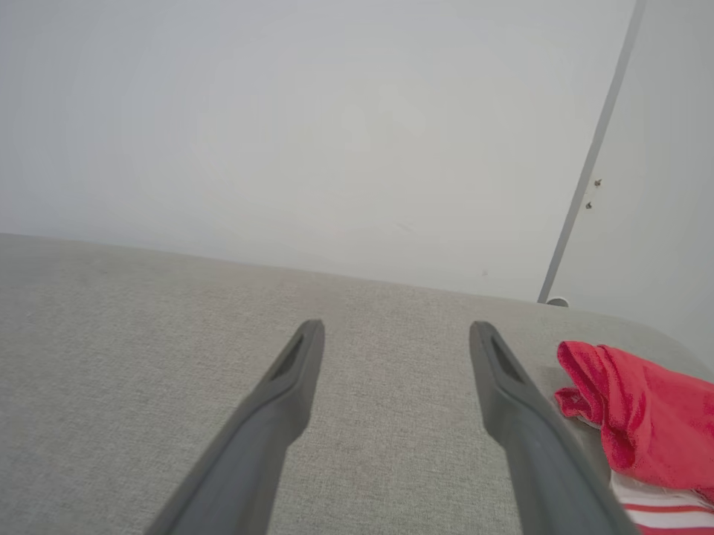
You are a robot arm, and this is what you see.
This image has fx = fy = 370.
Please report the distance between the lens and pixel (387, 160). Looks like 22.4 in.
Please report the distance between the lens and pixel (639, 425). Looks like 8.4 in.
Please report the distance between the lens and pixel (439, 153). Looks like 21.7 in.
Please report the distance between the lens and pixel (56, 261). Looks like 17.7 in.
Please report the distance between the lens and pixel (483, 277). Looks like 24.6 in.
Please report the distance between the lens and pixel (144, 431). Looks like 9.5 in.
